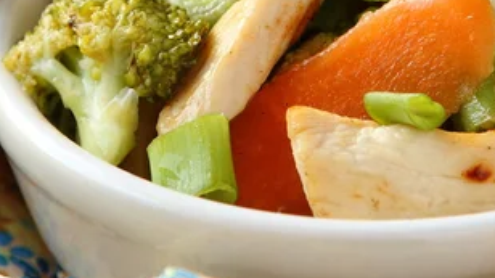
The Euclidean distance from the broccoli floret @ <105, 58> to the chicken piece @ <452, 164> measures six centimetres.
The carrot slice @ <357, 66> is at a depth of forty centimetres.
